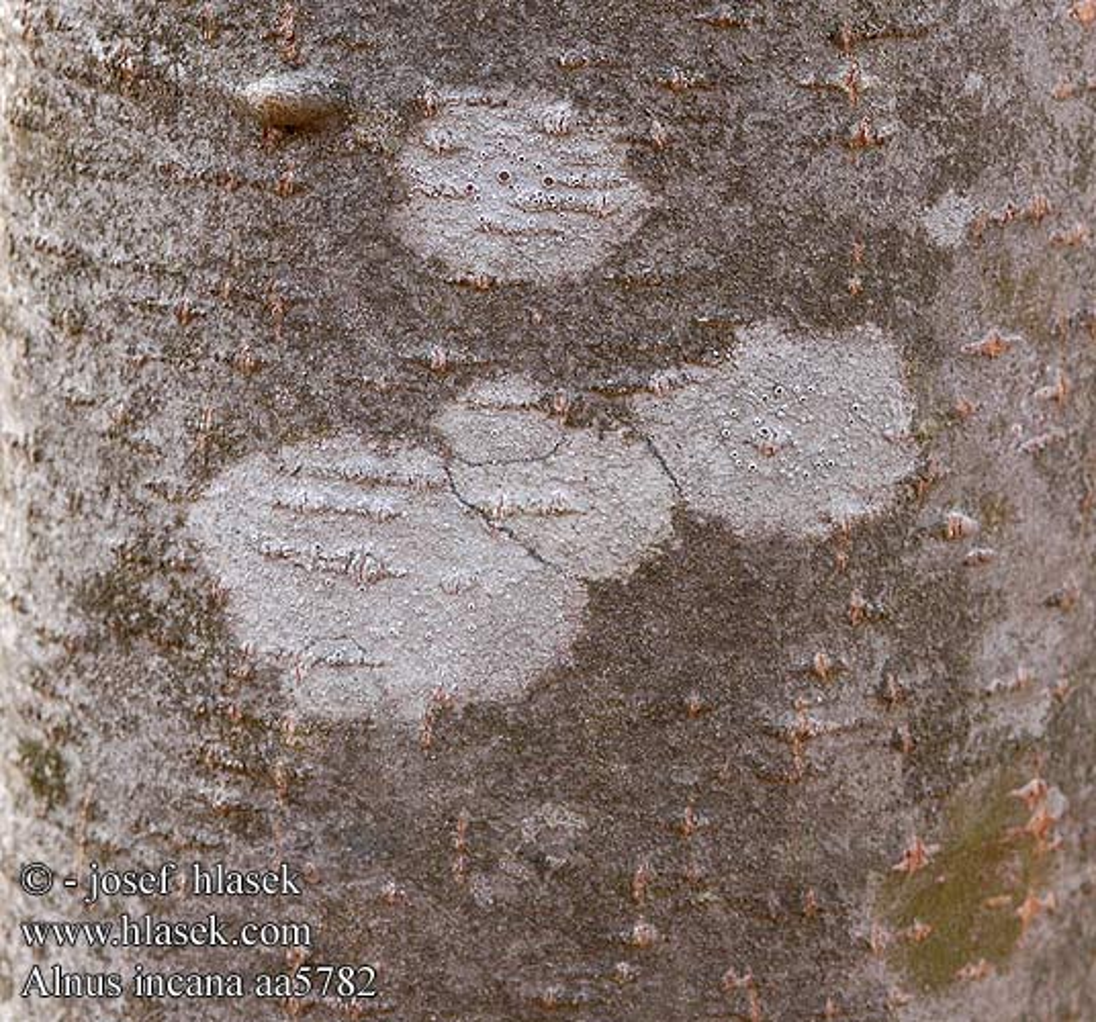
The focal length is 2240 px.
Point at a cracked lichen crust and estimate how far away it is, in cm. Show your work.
Position in the image: (428, 556)
Edges: (232, 597), (669, 503)
Apparent size = √((669 - 232)² + (597 - 503)²) = 447 px
Physical size ≈ 5.8 cm
Distance from the camera = focal length × physical size / apparent size = 2240 × 5.8 / 447 = 29.1 cm
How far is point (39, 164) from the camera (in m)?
0.302
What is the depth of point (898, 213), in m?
0.289
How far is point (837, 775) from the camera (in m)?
0.299
